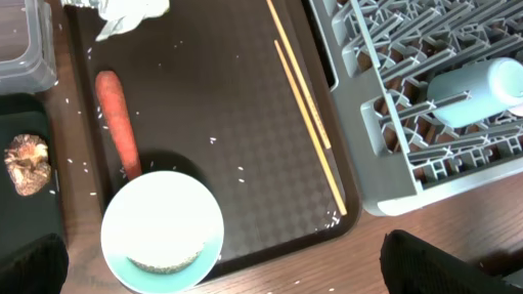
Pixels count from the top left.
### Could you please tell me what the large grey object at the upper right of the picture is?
A dish rack

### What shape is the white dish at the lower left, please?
Round

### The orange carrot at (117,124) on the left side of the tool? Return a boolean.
True

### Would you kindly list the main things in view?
White dish, carrot, two thin sticks, dish rack, cup, clear container

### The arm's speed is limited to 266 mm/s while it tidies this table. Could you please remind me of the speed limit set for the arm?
The arm's speed limit is 266 mm/s.

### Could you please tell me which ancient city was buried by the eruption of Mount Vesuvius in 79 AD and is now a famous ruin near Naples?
Pompeii

